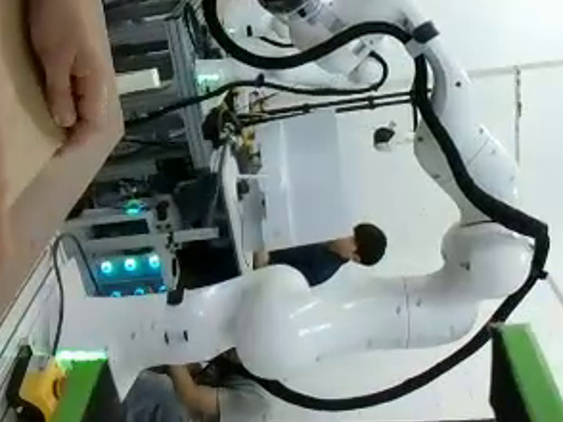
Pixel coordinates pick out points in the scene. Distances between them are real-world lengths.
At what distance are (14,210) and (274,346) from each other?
48.4cm

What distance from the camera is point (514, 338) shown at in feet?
0.440

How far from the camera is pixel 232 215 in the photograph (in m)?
2.665

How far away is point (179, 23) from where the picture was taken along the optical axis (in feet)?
7.615

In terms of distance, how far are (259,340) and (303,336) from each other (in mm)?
66

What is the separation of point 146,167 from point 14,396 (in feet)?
6.099

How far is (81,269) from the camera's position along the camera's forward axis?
1165 mm

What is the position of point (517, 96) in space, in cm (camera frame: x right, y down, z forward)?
(152.8, -72.1, 425.4)

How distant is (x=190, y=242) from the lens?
2.877 m

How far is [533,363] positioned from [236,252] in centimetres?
261.1

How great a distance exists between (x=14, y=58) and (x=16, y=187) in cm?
10.9

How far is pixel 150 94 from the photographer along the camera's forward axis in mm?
2416

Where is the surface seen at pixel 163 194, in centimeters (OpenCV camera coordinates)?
(-47.6, -6.3, 277.3)

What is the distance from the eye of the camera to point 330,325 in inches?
40.57

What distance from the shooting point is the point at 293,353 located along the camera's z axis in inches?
40.38

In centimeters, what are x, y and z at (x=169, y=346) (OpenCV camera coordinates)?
(-16.4, 20.0, 100.0)

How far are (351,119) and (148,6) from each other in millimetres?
1041

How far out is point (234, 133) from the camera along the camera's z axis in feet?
9.638
